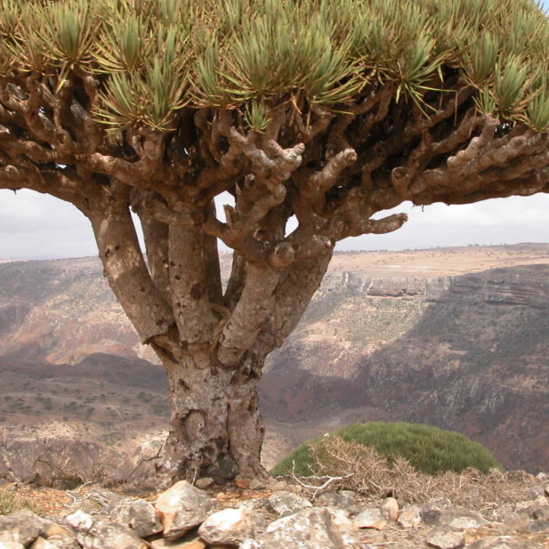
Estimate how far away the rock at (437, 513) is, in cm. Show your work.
Edge pixels: (421, 507), (452, 507)
Actual size ~ 22.8 cm
Size in the image = 452 - 421 = 31 px
Focal length ~ 690 px
Depth = focal length * actual size / size in the image = 690 * 22.8 / 31 = 507.5 cm
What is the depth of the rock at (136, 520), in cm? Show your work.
Edge pixels: (112, 518), (160, 518)
Actual size ~ 29.4 cm
Size in the image = 160 - 112 = 48 px
Depth = focal length * actual size / size in the image = 690 * 29.4 / 48 = 422.6 cm
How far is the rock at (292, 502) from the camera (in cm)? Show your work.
Edge pixels: (269, 509), (304, 497)
Actual size ~ 28.2 cm
Size in the image = sqrt((304 - 269)**2 + (509 - 497)**2) = 37 px
Depth = focal length * actual size / size in the image = 690 * 28.2 / 37 = 525.9 cm
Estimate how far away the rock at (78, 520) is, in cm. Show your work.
Edge pixels: (64, 520), (93, 520)
Actual size ~ 18.1 cm
Size in the image = 93 - 64 = 29 px
Depth = focal length * actual size / size in the image = 690 * 18.1 / 29 = 430.7 cm
